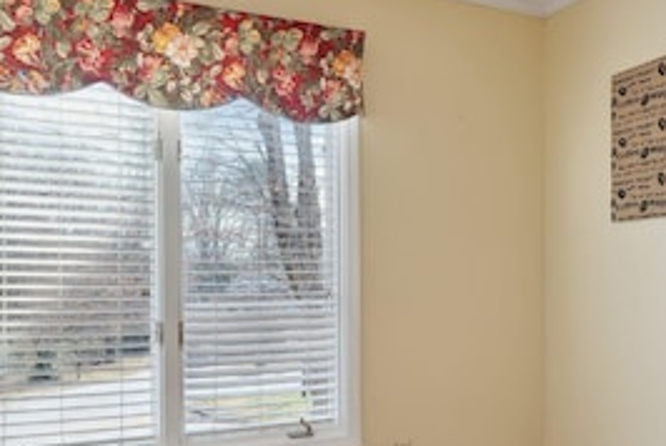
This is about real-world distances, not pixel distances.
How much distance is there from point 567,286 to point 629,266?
469 mm

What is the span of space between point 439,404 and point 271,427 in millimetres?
806

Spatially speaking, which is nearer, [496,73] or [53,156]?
[53,156]

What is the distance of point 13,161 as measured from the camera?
10.2 feet

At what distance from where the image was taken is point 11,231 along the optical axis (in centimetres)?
309

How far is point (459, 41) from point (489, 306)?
1.30 metres

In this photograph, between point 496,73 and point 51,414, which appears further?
point 496,73

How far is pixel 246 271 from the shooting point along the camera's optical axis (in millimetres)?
3398

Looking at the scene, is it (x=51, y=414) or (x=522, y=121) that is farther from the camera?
(x=522, y=121)

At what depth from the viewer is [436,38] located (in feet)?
12.3

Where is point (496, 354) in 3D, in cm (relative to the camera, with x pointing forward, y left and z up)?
(376, -83, -66)

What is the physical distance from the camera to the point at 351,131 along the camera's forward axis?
3566 mm

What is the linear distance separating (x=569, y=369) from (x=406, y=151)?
4.38ft

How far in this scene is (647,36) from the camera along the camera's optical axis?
323cm

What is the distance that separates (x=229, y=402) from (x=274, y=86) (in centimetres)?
134

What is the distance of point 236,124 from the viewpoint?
11.2 ft

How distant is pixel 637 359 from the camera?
3221mm

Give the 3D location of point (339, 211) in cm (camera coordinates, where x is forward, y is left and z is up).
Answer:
(355, -5, 4)

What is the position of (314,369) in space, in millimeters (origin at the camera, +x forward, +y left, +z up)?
(3472, 70, -660)

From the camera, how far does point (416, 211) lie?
3639 millimetres

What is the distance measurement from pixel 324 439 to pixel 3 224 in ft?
5.01
